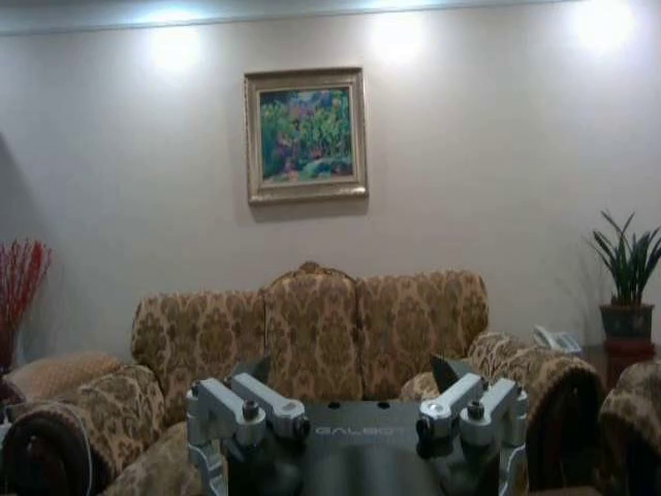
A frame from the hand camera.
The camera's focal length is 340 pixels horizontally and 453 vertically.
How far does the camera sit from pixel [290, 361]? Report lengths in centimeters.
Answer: 185.2
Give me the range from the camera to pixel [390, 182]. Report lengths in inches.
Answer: 89.5
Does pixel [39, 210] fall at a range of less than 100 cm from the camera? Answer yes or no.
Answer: no
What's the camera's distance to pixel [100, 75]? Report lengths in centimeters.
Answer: 223.0
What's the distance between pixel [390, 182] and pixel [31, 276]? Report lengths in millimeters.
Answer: 2330
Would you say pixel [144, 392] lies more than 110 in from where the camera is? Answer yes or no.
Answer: no
